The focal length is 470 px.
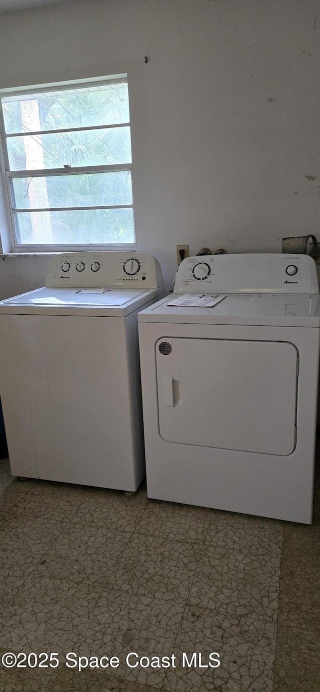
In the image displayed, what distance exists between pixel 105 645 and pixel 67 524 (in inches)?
24.4

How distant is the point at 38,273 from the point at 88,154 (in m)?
0.74

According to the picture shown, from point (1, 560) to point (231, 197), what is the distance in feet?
6.30

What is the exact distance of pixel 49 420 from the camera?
2172mm

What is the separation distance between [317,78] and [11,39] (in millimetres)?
1624

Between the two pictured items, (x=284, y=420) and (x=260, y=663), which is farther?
(x=284, y=420)

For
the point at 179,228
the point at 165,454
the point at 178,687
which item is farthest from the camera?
the point at 179,228

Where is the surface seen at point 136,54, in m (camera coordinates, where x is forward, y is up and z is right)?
(2.35, 1.45, -0.12)

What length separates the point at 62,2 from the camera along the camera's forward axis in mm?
2393

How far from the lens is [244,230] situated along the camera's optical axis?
7.86 ft

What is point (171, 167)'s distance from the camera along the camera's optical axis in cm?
243

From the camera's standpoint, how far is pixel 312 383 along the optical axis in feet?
5.54

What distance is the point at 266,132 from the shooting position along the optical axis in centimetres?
225

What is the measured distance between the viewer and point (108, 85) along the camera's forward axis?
8.22 feet

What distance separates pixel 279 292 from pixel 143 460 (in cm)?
99

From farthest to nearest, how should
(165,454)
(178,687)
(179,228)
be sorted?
(179,228)
(165,454)
(178,687)

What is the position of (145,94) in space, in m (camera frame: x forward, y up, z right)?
(2.38, 1.27, -0.07)

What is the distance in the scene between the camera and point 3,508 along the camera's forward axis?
6.87 ft

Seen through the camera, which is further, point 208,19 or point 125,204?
point 125,204

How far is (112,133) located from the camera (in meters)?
2.57

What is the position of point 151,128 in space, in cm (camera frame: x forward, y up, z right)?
(241, 111, -4)

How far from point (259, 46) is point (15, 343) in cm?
176

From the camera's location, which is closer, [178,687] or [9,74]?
[178,687]
